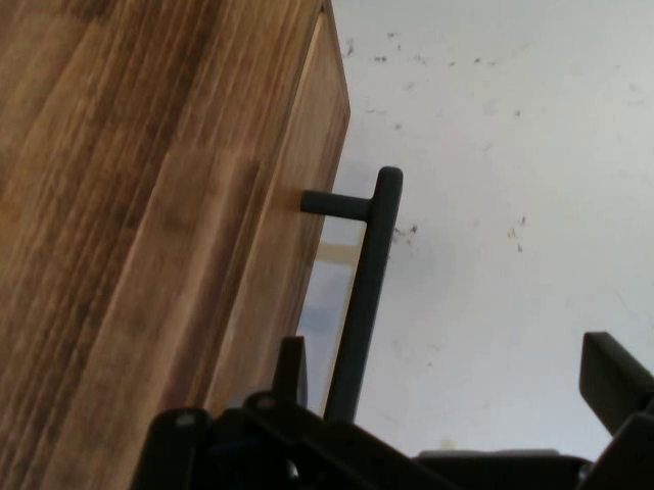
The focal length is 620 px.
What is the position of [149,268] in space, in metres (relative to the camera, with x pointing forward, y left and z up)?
(0.274, 0.079, -0.011)

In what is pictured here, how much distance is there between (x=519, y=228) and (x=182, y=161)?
8.81 inches

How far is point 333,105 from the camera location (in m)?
0.401

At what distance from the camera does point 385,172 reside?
0.352 m

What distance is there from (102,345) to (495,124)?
0.305 m

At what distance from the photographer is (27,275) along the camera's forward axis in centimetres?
28.2

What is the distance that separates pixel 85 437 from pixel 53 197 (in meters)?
0.116

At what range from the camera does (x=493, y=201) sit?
41.4 centimetres

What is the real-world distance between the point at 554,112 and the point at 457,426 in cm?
22.8

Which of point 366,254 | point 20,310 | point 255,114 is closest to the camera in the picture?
point 20,310

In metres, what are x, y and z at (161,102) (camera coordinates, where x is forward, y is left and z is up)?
(0.312, 0.083, 0.071)

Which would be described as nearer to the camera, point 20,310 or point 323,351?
point 20,310

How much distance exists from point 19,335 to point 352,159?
251 millimetres

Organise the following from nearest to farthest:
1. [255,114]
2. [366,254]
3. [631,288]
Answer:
1. [255,114]
2. [366,254]
3. [631,288]

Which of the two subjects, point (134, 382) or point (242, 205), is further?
point (242, 205)

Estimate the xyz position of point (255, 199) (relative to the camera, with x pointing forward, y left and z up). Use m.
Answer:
(0.286, 0.033, 0.021)

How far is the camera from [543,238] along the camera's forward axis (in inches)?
15.68

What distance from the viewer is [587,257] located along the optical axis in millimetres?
389

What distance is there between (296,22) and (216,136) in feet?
0.263

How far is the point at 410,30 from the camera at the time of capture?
1.589 feet

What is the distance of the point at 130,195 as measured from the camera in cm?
29.2

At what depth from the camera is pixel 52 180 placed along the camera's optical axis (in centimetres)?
30.2

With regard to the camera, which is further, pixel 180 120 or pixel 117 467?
pixel 180 120
